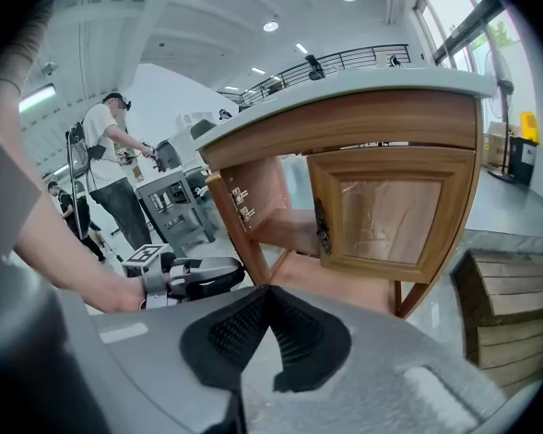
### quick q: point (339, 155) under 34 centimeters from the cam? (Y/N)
Y

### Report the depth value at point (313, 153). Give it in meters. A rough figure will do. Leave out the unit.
0.22

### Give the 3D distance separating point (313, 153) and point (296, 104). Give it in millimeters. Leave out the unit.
81

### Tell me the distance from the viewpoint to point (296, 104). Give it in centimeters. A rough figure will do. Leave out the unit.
17

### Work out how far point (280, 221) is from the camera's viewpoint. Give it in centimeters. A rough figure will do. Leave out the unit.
53

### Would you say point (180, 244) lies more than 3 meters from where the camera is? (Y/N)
N

